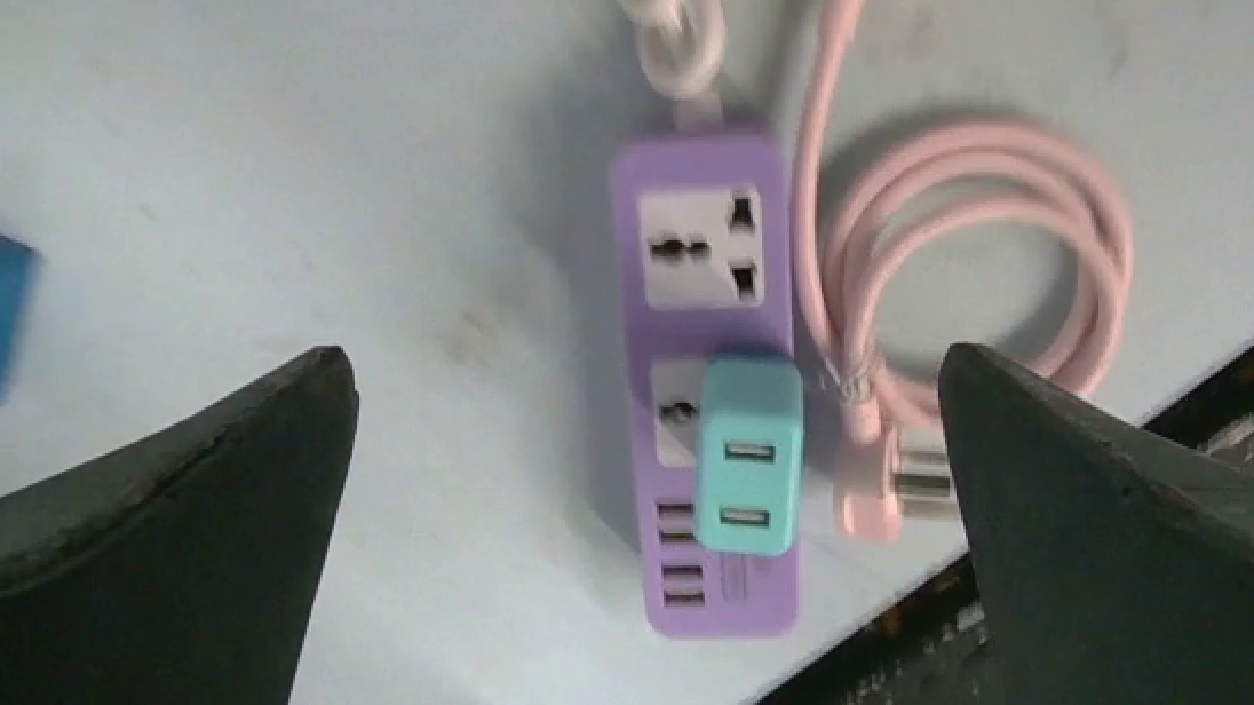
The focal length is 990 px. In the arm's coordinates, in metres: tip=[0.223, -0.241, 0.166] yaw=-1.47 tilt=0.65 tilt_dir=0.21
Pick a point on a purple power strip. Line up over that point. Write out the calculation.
Purple power strip: pixel (701, 184)
Going straight down, the gripper lands at: (689, 205)
Offset right in the image ~ 0.004 m
Offset up in the image ~ 0.006 m
Image right, in the arm's axes = (cos(yaw), sin(yaw)) = (cos(-1.47), sin(-1.47)) = (0.101, -0.995)
Image up, in the arm's axes = (-sin(yaw), cos(yaw)) = (0.995, 0.101)
Move = offset right * image right + offset up * image up = 0.004 * (0.101, -0.995) + 0.006 * (0.995, 0.101) = (0.006, -0.003) m
Target = tip + move = (0.223, -0.241) + (0.006, -0.003) = (0.229, -0.244) m
Length of the move = sqrt(0.006**2 + (-0.003)**2) = 0.007 m
Lined up before moving (within 0.02 m)? 0.007 < 0.02, so yes
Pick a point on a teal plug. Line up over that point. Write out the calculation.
Teal plug: pixel (747, 424)
Going straight down, the gripper lands at: (689, 205)
Offset right in the image ~ 0.016 m
Offset up in the image ~ -0.046 m
Image right, in the arm's axes = (cos(yaw), sin(yaw)) = (cos(-1.47), sin(-1.47)) = (0.101, -0.995)
Image up, in the arm's axes = (-sin(yaw), cos(yaw)) = (0.995, 0.101)
Move = offset right * image right + offset up * image up = 0.016 * (0.101, -0.995) + (-0.046) * (0.995, 0.101) = (-0.044, -0.021) m
Target = tip + move = (0.223, -0.241) + (-0.044, -0.021) = (0.179, -0.262) m
Length of the move = sqrt((-0.044)**2 + (-0.021)**2) = 0.049 m
Lined up before moving (within 0.02 m)? 0.049 >= 0.02, so no
